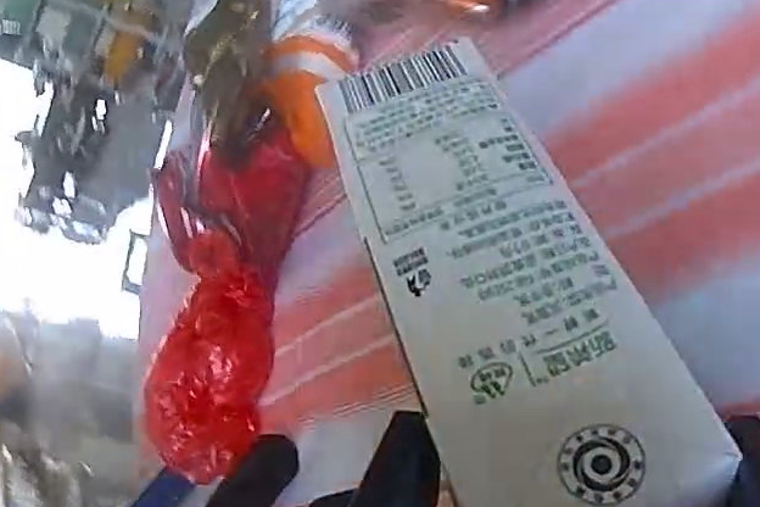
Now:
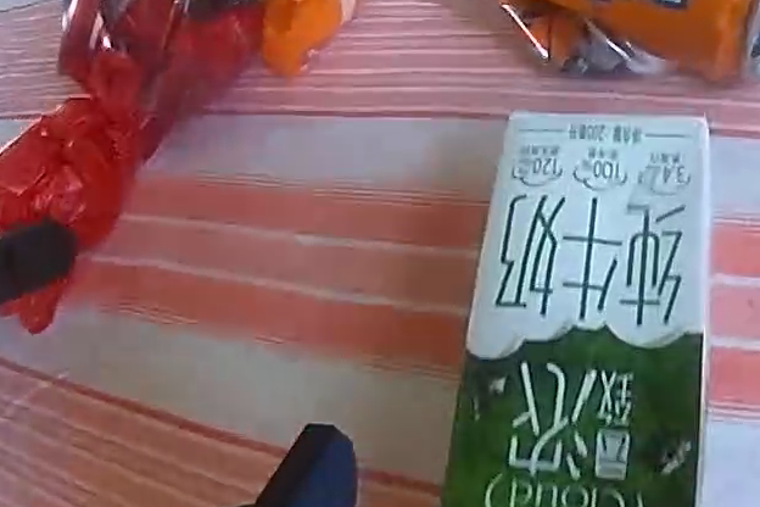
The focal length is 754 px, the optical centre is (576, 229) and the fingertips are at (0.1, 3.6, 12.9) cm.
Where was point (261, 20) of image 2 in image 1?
[288, 134]
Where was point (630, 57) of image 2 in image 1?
out of view
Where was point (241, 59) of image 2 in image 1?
[296, 174]
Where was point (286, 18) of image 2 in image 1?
[298, 121]
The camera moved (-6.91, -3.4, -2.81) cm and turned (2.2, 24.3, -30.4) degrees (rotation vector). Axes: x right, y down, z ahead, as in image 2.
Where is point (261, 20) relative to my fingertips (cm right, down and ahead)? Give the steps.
In image 1: (288, 134)
Lens distortion: noticeable, but triangulation still works here
Corrected for the turn = (288, 134) rotated by (-2.2, -24.3, 30.4) degrees = (-37, -128)
Shift in x = -37 − 261 = -298 px
Pixels from centre = -37 − 576 = -613 px
Depth = (focal length × move right − pixels from centre × move ahead) / shift = (754 × (-6.91) − (-613) × (-2.81)) / (-298) = (-5210.14 − 1722.53) / (-298) = -6932.67 / (-298) = 23.3 cm
Right of the camera ≈ -10.7 cm
Down from the camera ≈ -7.1 cm
From the fingertips = (right, down, depth) − fingertips = (-10.7, -7.1, 23.3) − (0.1, 3.6, 12.9) = (-10.8, -10.7, 10.4) cm
Between the fingers? no
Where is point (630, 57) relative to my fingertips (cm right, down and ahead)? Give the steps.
In image 1: out of view, so can't triangulate
Depth by eye ≈ 21.4 cm
Right of the camera = (x − centre x) × depth / focal length = (630 − 576) × 21.4 / 754 = 1.5 cm
Down from the camera = (y − centre y) × depth / focal length = (57 − 229) × 21.4 / 754 = -4.9 cm
From the fingertips = (right, down, depth) − fingertips = (1.5, -4.9, 21.4) − (0.1, 3.6, 12.9) = (1.4, -8.5, 8.5) cm
Between the fingers? no
